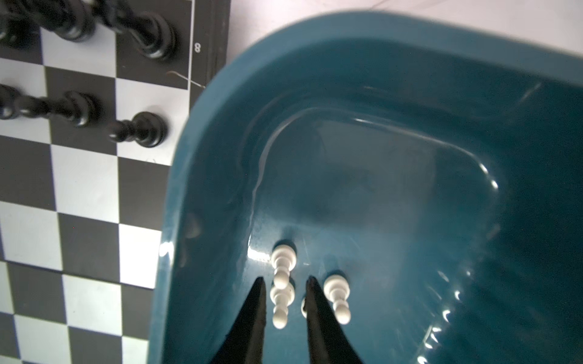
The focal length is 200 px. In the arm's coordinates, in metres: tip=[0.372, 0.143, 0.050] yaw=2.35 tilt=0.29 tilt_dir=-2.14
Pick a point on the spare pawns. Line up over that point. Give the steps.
Spare pawns: pixel (337, 291)
Where the gripper would land: (284, 254)
Offset right in the image ≈ 0.031 m
Offset up in the image ≈ -0.021 m
Image right, in the arm's axes = (cos(yaw), sin(yaw)) = (cos(2.35), sin(2.35)) = (-0.703, 0.711)
Image up, in the arm's axes = (-sin(yaw), cos(yaw)) = (-0.711, -0.703)
Move = offset right × image right + offset up × image up = 0.031 × (-0.703, 0.711) + (-0.021) × (-0.711, -0.703) = (-0.007, 0.037) m
Goal = tip + move = (0.372, 0.143) + (-0.007, 0.037) = (0.365, 0.180) m
Length of the move = √((-0.007)² + 0.037²) = 0.038 m
Lined up already (within 0.02 m)? 0.038 ≥ 0.02, so no
